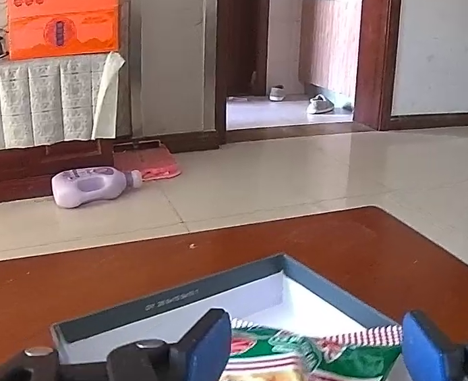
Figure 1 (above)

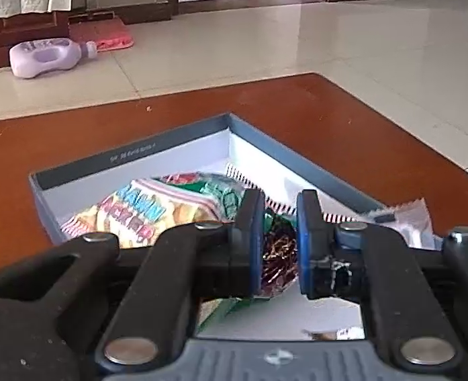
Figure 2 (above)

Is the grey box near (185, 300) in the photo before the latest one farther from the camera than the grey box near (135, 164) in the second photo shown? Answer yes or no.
no
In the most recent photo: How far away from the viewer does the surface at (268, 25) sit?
227 centimeters
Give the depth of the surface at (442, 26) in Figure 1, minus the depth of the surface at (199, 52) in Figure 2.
72 centimeters
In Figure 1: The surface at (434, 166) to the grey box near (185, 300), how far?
208 centimeters
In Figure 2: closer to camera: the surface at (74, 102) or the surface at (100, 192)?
the surface at (100, 192)
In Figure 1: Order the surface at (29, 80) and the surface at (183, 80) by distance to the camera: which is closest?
the surface at (29, 80)
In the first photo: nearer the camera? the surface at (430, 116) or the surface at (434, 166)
the surface at (434, 166)
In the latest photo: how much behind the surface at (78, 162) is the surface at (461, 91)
136 centimeters
